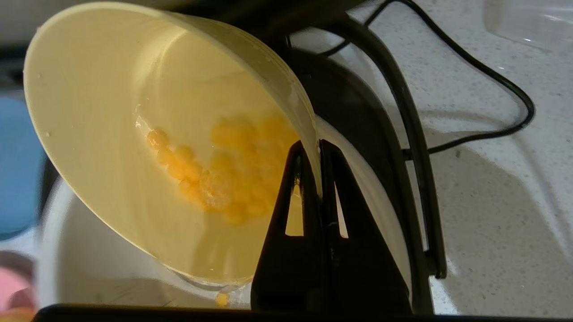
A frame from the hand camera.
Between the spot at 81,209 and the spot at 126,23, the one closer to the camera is the spot at 126,23.
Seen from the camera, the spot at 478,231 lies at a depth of 29.7 cm.
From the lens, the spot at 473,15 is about 30.8 cm away.
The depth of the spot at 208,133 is 16.7 cm.
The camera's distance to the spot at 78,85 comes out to 12.7 cm.
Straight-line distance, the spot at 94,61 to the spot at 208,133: 6.3 cm.
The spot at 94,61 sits 12.5 cm from the camera.
